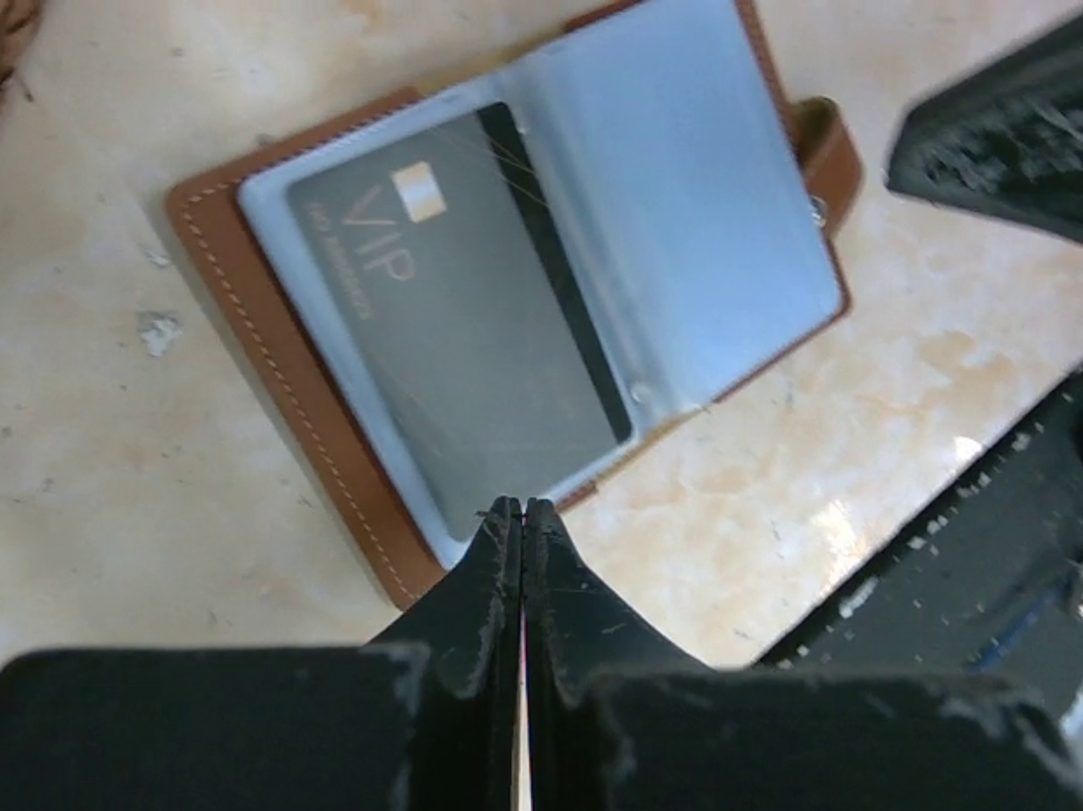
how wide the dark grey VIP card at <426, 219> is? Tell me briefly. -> Somewhere near 5.2 cm.
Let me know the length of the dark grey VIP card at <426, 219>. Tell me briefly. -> Around 8.5 cm long.
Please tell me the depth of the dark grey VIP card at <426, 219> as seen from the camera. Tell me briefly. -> About 16.2 cm from the camera.
